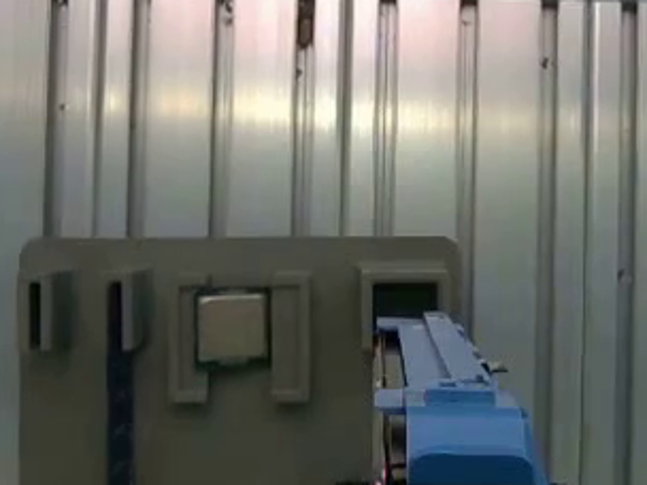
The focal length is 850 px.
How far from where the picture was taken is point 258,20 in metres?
0.410

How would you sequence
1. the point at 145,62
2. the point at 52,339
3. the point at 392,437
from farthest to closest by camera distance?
the point at 145,62
the point at 52,339
the point at 392,437

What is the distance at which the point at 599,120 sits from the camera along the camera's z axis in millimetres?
403

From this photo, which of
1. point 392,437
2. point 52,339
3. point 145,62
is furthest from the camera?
point 145,62

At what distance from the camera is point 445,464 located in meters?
0.118

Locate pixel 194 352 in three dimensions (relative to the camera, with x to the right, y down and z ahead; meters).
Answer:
(-0.058, 0.050, 0.397)

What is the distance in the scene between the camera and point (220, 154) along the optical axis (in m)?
0.416

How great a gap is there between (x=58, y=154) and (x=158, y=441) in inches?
5.77

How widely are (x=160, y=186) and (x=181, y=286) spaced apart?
5.2 cm

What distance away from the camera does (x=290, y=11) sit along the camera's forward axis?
40.9 centimetres

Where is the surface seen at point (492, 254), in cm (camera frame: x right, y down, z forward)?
(8.3, 0.6, 40.7)

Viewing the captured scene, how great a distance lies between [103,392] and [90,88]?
0.478 feet

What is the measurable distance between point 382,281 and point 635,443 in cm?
15.2

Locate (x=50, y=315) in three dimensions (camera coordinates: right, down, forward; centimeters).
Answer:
(-12.1, 3.2, 38.8)

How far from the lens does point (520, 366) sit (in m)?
0.407

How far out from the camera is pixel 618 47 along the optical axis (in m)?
0.402

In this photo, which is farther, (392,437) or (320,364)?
(320,364)

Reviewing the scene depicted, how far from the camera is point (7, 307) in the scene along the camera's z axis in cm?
41.9

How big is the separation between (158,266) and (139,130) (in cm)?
6.8

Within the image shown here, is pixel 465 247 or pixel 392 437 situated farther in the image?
pixel 465 247

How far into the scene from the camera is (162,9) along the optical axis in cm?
41.2

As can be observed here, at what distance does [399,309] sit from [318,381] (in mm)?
55

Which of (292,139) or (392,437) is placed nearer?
(392,437)
